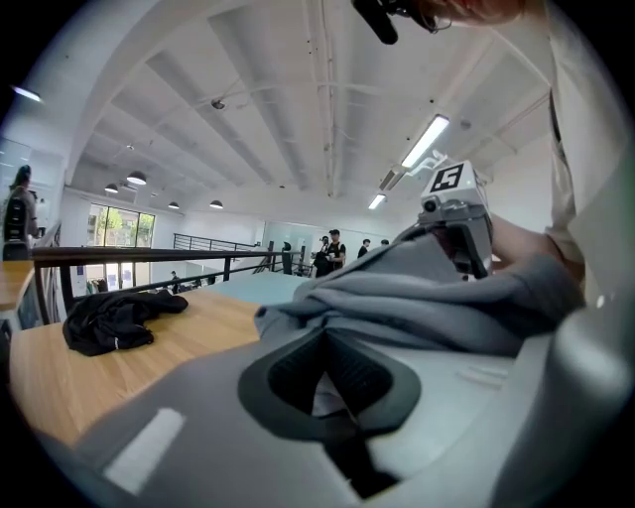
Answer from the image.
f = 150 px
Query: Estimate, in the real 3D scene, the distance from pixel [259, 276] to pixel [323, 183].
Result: Close to 4.19 metres.
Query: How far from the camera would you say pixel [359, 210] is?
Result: 5.30 metres, roughly.
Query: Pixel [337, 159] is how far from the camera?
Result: 3.31 metres.
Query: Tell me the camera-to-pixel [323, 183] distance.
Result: About 4.87 metres from the camera.
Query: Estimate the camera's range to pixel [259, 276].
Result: Maybe 1.81 metres.
